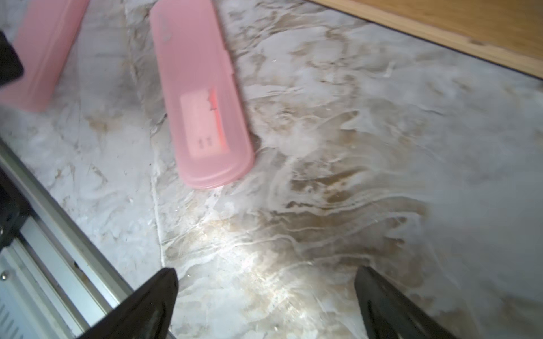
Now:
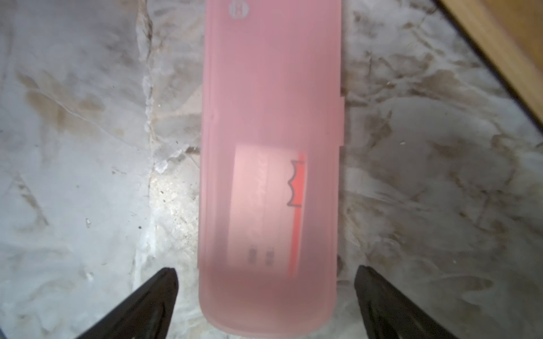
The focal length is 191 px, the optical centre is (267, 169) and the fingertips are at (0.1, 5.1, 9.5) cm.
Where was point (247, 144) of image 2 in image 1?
[184, 93]
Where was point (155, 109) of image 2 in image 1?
[145, 104]
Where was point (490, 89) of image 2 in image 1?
[314, 10]
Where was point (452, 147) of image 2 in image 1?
[303, 49]
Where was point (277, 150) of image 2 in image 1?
[199, 89]
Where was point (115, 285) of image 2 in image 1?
[144, 199]
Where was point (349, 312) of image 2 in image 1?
[274, 164]
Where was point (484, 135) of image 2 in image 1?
[320, 34]
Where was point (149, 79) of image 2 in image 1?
[140, 91]
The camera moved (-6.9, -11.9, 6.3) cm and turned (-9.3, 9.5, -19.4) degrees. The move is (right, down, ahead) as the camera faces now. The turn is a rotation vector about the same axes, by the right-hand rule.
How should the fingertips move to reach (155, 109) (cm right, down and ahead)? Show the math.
In image 1: (145, 104)
Lens distortion: small
Corrected for the turn = (145, 104) rotated by (9.3, -9.5, 19.4) degrees = (123, 3)
Shift in y = 3 − 109 = -106 px
Pixels from centre = 3 − 169 = -166 px
Depth = (focal length × move down − pixels from centre × move ahead) / shift = (191 × (-11.9) − (-166) × 6.3) / (-106) = (-2272.9 − (-1045.8)) / (-106) = -1227.1 / (-106) = 11.6 cm
Right of the camera ≈ -6.9 cm
Down from the camera ≈ -3.3 cm
Offset = (right, down, depth) − fingertips = (-6.9, -3.3, 11.6) − (0.1, 5.1, 9.5) = (-7.0, -8.4, 2.1) cm
If I closed now, would that point be between the fingertips? no
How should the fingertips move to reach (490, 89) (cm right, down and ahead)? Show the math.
In image 1: (314, 10)
Lens distortion: small
Corrected for the turn = (314, 10) rotated by (9.3, -9.5, 19.4) degrees = (347, -16)
Shift in x = 347 − 490 = -143 px
Pixels from centre = 347 − 267 = 80 px
Depth = (focal length × move right − pixels from centre × move ahead) / shift = (191 × (-6.9) − 80 × 6.3) / (-143) = (-1317.9 − 504) / (-143) = -1821.9 / (-143) = 12.7 cm
Right of the camera ≈ 14.9 cm
Down from the camera ≈ -5.0 cm
Offset = (right, down, depth) − fingertips = (14.9, -5.0, 12.7) − (0.1, 5.1, 9.5) = (14.8, -10.1, 3.2) cm
If I closed now, would that point be between the fingertips? no
